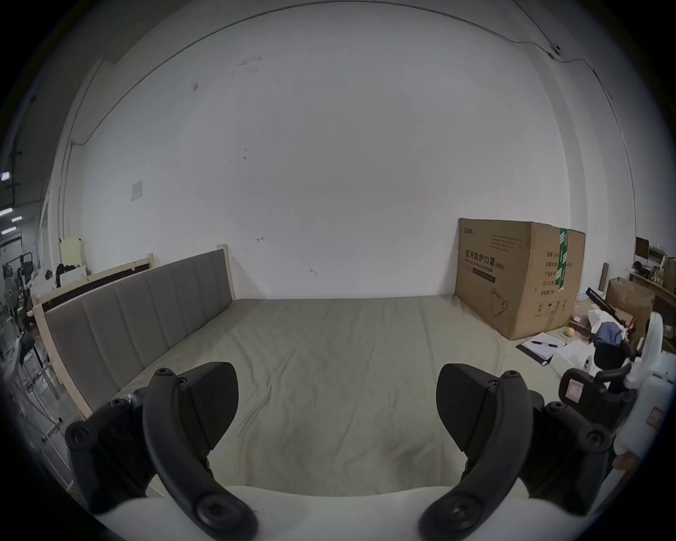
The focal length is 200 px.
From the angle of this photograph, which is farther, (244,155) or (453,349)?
(244,155)

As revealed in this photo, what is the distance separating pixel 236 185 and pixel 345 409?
4.339 ft

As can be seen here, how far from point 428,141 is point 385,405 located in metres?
1.331

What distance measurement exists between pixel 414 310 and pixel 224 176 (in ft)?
4.719

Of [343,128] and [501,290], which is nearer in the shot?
[501,290]

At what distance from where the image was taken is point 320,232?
3.817 ft

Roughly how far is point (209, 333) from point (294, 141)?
3.841 ft

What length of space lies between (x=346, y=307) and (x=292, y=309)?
30.3 cm

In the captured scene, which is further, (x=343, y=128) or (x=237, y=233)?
(x=237, y=233)

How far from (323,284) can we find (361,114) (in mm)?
1095

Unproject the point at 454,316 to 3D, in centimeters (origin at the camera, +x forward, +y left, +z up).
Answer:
(88.5, -58.1, -22.7)

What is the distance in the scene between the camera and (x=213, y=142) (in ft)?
3.404

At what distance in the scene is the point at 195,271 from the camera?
34.71 inches

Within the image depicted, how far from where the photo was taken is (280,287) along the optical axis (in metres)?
1.254

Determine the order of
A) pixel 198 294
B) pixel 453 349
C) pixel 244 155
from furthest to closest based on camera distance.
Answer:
pixel 244 155 > pixel 198 294 > pixel 453 349

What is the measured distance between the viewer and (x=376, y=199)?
1.099 meters

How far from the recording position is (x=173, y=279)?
72.0cm

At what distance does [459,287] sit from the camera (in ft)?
3.681

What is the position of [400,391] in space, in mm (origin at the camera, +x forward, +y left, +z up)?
(483, -174, -338)

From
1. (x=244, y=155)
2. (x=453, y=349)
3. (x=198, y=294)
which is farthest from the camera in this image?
(x=244, y=155)

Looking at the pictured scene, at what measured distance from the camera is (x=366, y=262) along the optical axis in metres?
1.186

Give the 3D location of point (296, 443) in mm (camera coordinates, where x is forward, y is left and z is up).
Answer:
(335, 93, -386)

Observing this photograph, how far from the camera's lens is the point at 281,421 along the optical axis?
1.299 feet
